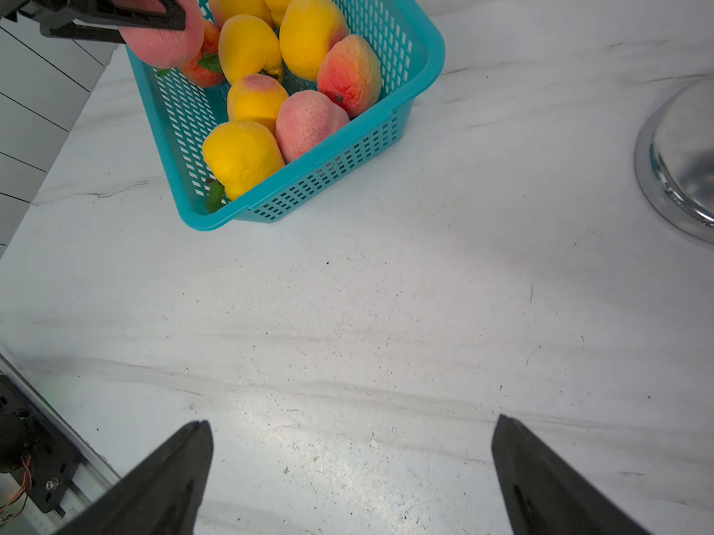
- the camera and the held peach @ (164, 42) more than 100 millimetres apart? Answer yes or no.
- Yes
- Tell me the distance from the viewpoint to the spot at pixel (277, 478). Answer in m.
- Its depth is about 0.302 metres.
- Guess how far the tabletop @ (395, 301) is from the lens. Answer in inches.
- Depth: 12.3 inches.
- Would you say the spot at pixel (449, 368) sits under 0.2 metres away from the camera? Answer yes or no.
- No
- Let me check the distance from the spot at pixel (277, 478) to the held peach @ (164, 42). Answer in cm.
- I'd say 40.0 centimetres.
